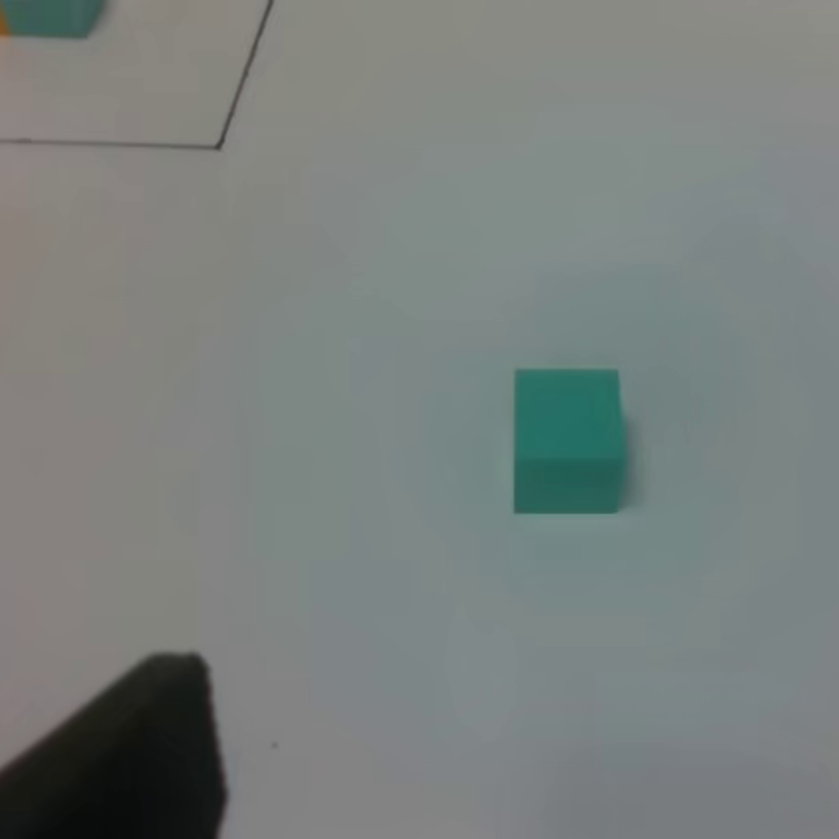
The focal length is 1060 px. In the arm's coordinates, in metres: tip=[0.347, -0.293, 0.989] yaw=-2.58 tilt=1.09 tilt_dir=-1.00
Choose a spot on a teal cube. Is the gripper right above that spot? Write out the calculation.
Teal cube: pixel (568, 443)
Going straight down, the gripper lands: below the image
Offset right in the image ≈ 0.013 m
Offset up in the image ≈ 0.186 m
Image right, in the arm's axes = (cos(yaw), sin(yaw)) = (cos(-2.58), sin(-2.58)) = (-0.846, -0.533)
Image up, in the arm's axes = (-sin(yaw), cos(yaw)) = (0.533, -0.846)
Move = offset right * image right + offset up * image up = 0.013 * (-0.846, -0.533) + 0.186 * (0.533, -0.846) = (0.088, -0.164) m
New position = tip + move = (0.347, -0.293) + (0.088, -0.164) = (0.435, -0.457) m
Length of the move = sqrt(0.088^2 + (-0.164)^2) = 0.186 m
Lined up (within 0.02 m)? 0.186 >= 0.02, so no
